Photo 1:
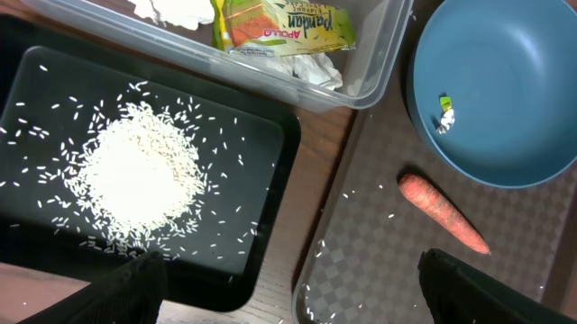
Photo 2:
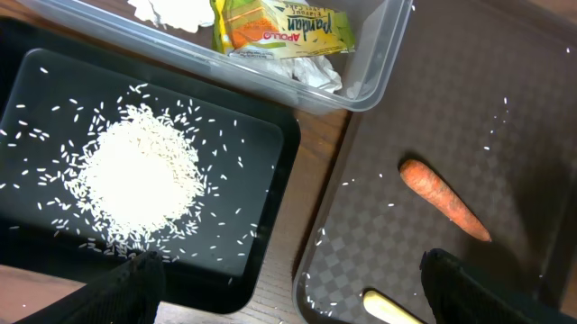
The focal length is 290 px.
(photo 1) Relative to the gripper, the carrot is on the right.
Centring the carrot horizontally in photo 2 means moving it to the left.
